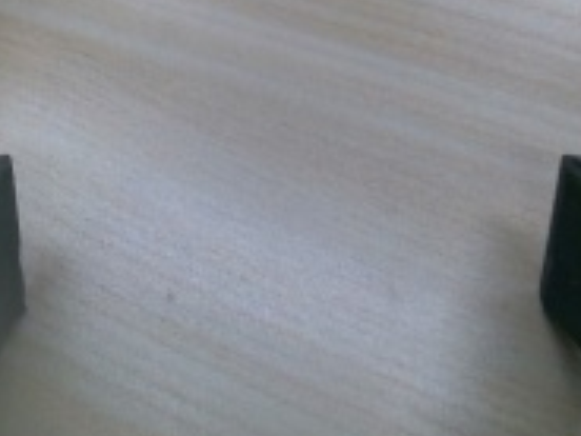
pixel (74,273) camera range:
11 cm.
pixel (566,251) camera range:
9 cm.
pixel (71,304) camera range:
10 cm.
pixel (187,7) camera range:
13 cm.
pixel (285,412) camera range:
10 cm.
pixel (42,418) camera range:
10 cm.
